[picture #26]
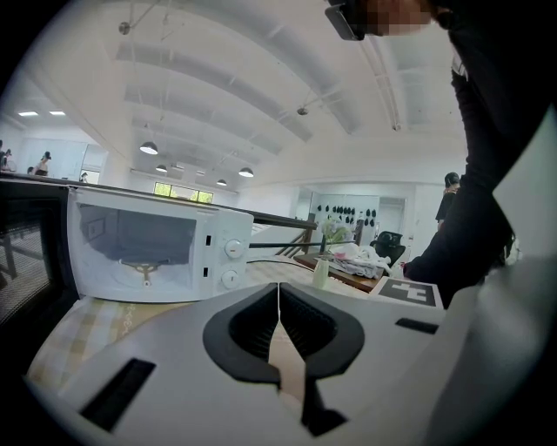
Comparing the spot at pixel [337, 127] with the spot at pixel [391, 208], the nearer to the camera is the spot at pixel [337, 127].
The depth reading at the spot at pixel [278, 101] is 2.4 m.
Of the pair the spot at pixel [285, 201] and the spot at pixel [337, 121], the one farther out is the spot at pixel [285, 201].
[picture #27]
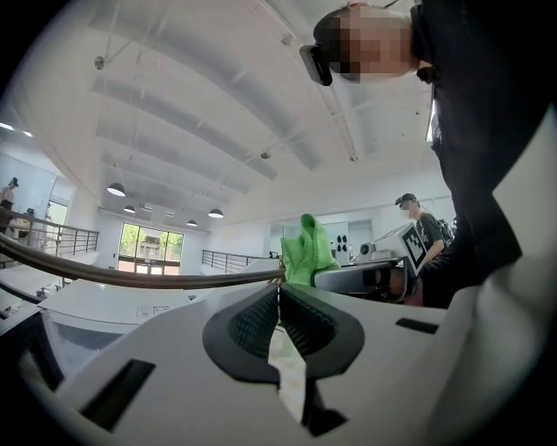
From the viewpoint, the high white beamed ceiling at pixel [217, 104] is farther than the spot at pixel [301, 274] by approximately 1.7 m.
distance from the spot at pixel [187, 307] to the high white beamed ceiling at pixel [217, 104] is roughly 3.1 m
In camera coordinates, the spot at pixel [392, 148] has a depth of 2.3 m.
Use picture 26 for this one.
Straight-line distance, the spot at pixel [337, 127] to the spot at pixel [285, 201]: 2.8 m.
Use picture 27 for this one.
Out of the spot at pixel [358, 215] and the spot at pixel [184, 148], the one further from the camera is the spot at pixel [358, 215].
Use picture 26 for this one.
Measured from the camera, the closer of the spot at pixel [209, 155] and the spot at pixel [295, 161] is the spot at pixel [295, 161].
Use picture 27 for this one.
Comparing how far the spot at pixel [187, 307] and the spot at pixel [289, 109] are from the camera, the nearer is the spot at pixel [187, 307].
